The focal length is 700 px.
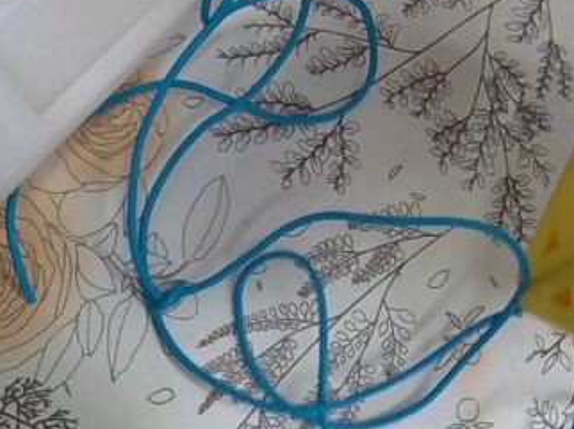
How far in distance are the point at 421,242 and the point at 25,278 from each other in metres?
0.091

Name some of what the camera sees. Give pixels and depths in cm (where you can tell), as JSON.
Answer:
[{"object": "white bin", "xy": [72, 0], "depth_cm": 11.0}, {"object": "blue cable", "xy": [136, 184]}]

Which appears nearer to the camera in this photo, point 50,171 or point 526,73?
point 50,171

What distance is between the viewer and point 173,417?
0.143 m

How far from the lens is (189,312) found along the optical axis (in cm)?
14.8

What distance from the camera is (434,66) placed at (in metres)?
0.180

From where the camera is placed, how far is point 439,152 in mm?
176

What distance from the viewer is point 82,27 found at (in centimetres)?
11.1

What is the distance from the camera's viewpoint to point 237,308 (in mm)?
152

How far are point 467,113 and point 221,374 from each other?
9.0 cm

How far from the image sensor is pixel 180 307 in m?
0.148

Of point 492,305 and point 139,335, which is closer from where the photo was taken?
point 139,335

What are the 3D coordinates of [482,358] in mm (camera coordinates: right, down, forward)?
(45, 34, 168)

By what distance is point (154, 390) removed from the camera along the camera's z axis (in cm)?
14.2

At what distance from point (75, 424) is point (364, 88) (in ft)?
0.334

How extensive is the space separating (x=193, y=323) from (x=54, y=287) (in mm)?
30

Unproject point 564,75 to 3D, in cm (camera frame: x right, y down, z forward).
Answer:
(7.2, -3.6, 19.2)

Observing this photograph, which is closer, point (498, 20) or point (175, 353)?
point (175, 353)
